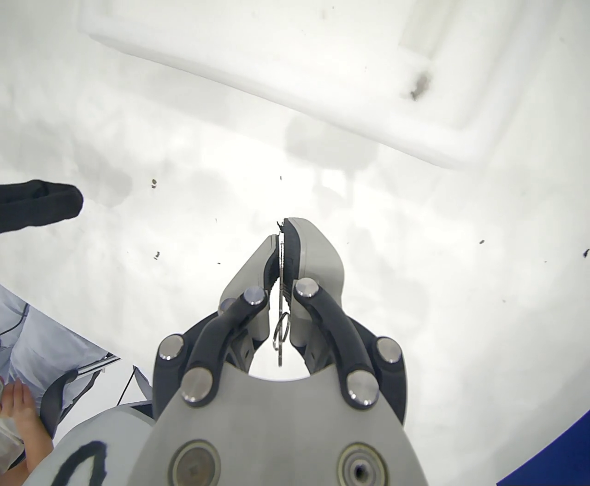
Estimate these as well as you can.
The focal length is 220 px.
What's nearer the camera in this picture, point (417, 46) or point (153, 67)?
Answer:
point (417, 46)
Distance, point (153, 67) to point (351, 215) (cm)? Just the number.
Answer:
21.9
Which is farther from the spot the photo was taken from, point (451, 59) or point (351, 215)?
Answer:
point (351, 215)
